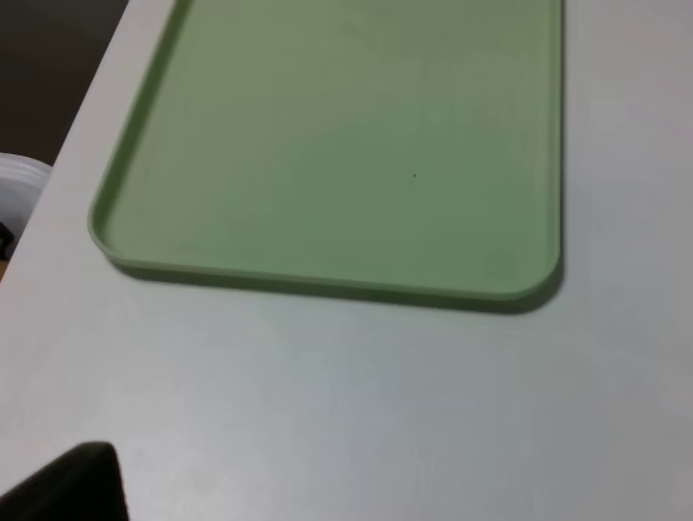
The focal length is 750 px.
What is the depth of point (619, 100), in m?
0.492
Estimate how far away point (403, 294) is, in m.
0.412
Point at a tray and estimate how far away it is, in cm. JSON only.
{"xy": [337, 137], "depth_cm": 47.0}
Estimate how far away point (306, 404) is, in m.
0.379
